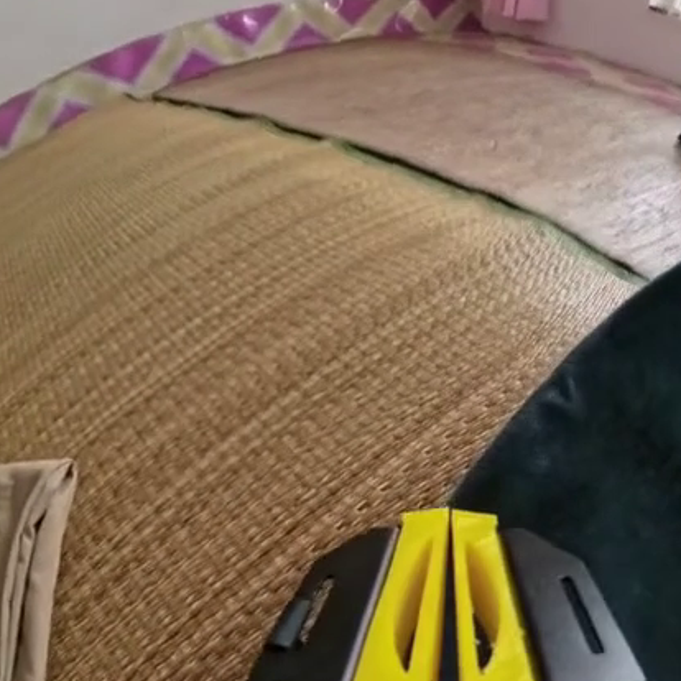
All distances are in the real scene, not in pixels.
> Based on this photo, what's the distance between the point at (68, 563) and the point at (359, 150)? A rough figure will do.
89cm.
> Give me the depth of the point at (359, 150). A rough figure will do.
98cm.
> Give the depth of the point at (203, 204) relative to the camera. A rough figure will do.
84cm.
> Give the depth of the point at (211, 341) relative to the camera. A rough figure will do.
54cm.
> How much distance separates the camera from the point at (665, 482)? A rough figure will do.
32cm.
